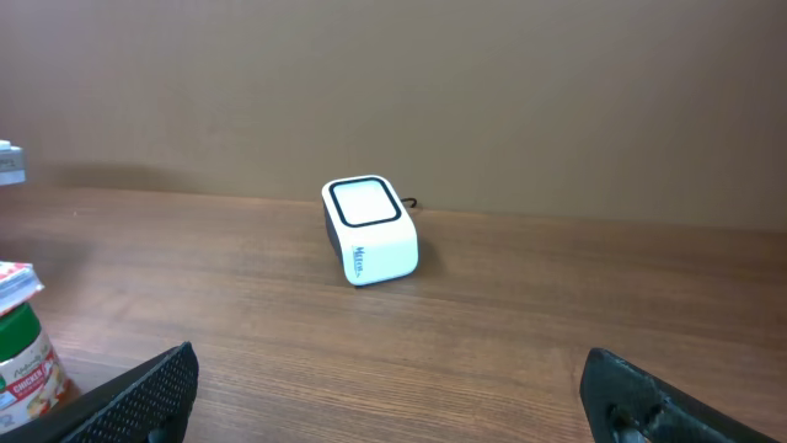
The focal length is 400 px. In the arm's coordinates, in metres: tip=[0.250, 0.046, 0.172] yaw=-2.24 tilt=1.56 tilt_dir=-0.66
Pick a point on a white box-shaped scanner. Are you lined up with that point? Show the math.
White box-shaped scanner: at (367, 230)
Spot straight below the gripper: below the image
Gap right in the image ≈ -0.030 m
Gap up in the image ≈ 0.322 m
Image right, in the arm's axes = (cos(yaw), sin(yaw)) = (cos(-2.24), sin(-2.24)) = (-0.620, -0.784)
Image up, in the arm's axes = (-sin(yaw), cos(yaw)) = (0.784, -0.620)
Move = gap right * image right + gap up * image up = -0.030 * (-0.620, -0.784) + 0.322 * (0.784, -0.620) = (0.271, -0.176) m
Target = tip + move = (0.250, 0.046) + (0.271, -0.176) = (0.521, -0.130) m
Length of the move = sqrt(0.271^2 + (-0.176)^2) = 0.323 m
Lined up (within 0.02 m)? 0.323 >= 0.02, so no
